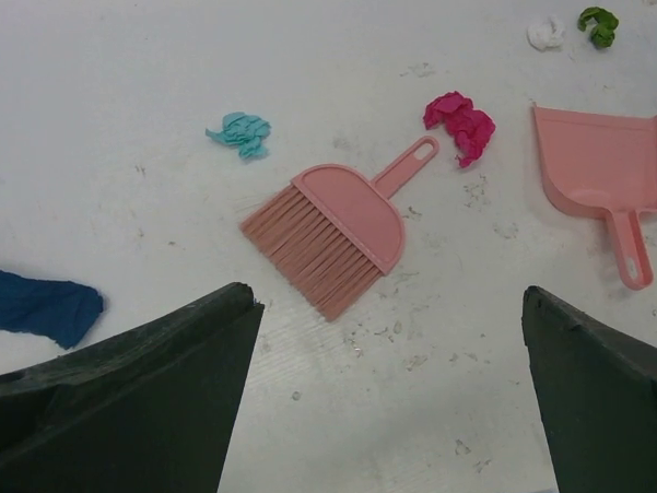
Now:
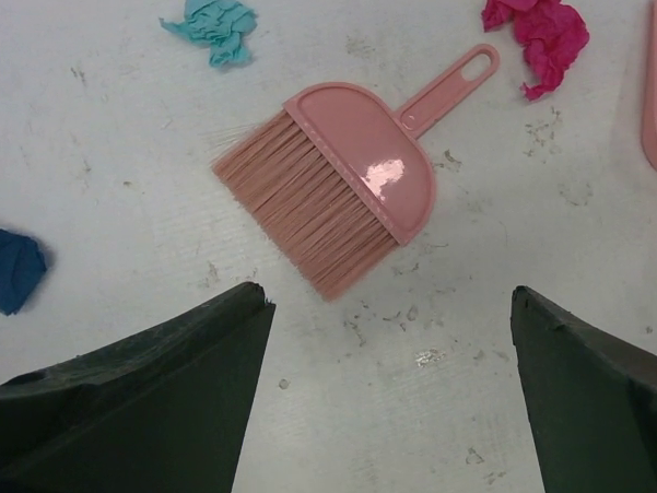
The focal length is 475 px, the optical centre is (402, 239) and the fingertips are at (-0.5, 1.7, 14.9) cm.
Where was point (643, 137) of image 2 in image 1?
[545, 190]
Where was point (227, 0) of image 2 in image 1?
[252, 116]
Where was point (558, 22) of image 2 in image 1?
[473, 119]
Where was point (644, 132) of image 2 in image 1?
[545, 187]
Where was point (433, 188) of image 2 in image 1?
[403, 232]
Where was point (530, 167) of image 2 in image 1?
[471, 214]
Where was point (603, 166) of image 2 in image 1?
[522, 211]
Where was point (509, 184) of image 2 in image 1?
[458, 226]
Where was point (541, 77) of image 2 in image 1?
[468, 152]
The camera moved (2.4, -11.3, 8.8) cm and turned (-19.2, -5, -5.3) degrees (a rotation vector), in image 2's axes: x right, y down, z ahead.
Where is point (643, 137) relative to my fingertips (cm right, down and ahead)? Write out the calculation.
Same point in image 1: (545, 190)
Lens distortion: small
Corrected for the turn = (545, 190) rotated by (19.2, 5, 5.3) degrees = (620, 30)
Disparity in y = 30 - 137 = -107 px
Pixels from centre = 30 - 239 = -209 px
Depth = (focal length * move down - pixels from centre * move ahead) / disparity = (475 * (-11.3) - (-209) * 8.8) / (-107) = (-5367.5 - (-1839.2)) / (-107) = -3528.3 / (-107) = 33.0 cm
Right of the camera ~ 16.9 cm
Down from the camera ~ -7.2 cm
From the fingertips = (right, down, depth) - fingertips = (16.9, -7.2, 33.0) - (-0.5, 1.7, 14.9) = (17.4, -8.9, 18.1) cm
Would the fingertips close on that exact spot? no
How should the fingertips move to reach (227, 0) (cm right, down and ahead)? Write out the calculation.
Same point in image 1: (252, 116)
Lens distortion: small
Corrected for the turn = (252, 116) rotated by (19.2, 5, 5.3) degrees = (298, -86)
Disparity in y = -86 - 0 = -86 px
Pixels from centre = -86 - 239 = -325 px
Depth = (focal length * move down - pixels from centre * move ahead) / disparity = (475 * (-11.3) - (-325) * 8.8) / (-86) = (-5367.5 - (-2860)) / (-86) = -2507.5 / (-86) = 29.2 cm
Right of the camera ~ -10.9 cm
Down from the camera ~ -14.9 cm
From the fingertips = (right, down, depth) - fingertips = (-10.9, -14.9, 29.2) - (-0.5, 1.7, 14.9) = (-10.4, -16.6, 14.3) cm
Would the fingertips close on that exact spot? no
